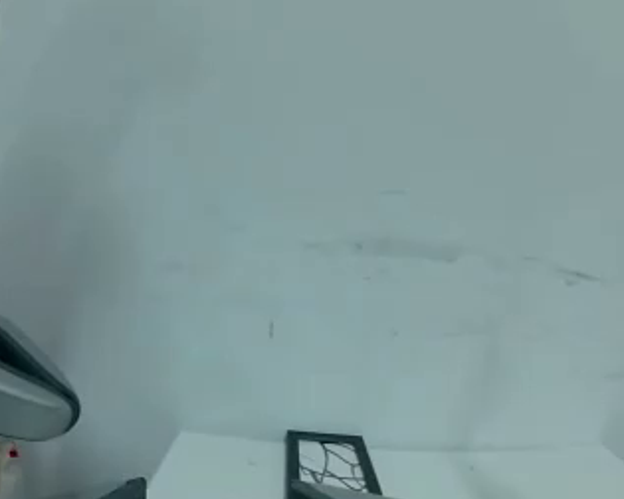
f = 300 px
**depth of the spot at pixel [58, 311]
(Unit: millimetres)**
357 mm

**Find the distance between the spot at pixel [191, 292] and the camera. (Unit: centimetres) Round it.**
38 cm

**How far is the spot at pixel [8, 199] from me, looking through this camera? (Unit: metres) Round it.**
0.35 m

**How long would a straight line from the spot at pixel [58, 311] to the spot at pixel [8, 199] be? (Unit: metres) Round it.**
0.22 m

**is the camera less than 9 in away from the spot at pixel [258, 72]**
no

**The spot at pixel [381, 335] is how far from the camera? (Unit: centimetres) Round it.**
40 cm

